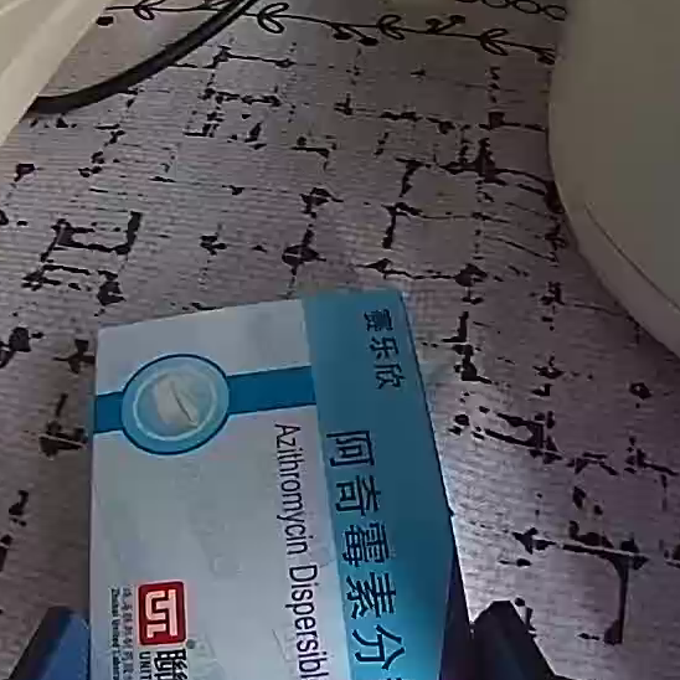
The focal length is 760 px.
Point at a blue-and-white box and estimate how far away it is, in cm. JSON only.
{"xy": [279, 622], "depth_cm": 12.0}
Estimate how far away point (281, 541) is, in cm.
12.7
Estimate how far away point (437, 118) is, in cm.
20.9
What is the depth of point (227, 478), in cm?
13.4
